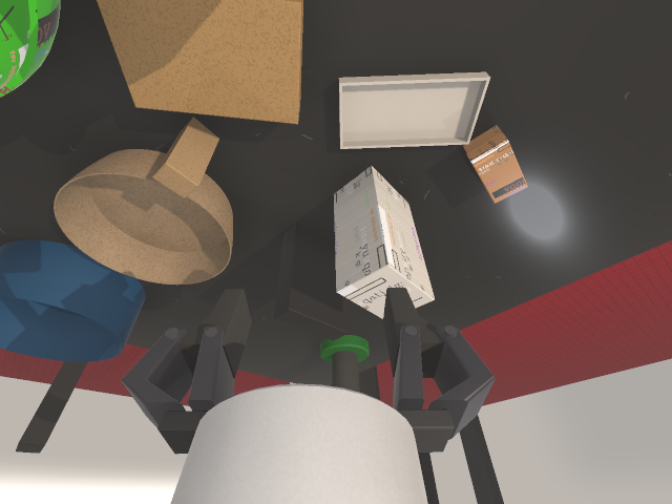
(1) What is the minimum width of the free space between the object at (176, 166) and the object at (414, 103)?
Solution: 101 millimetres
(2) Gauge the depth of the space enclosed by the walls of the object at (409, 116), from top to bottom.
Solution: 8 millimetres
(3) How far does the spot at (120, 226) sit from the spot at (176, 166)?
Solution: 173 millimetres
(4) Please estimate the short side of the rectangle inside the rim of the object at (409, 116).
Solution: 48 millimetres
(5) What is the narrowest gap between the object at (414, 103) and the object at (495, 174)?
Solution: 5 millimetres
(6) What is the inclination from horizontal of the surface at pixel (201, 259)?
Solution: 80 deg
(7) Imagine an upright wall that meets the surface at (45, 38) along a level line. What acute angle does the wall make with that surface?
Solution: 4 deg
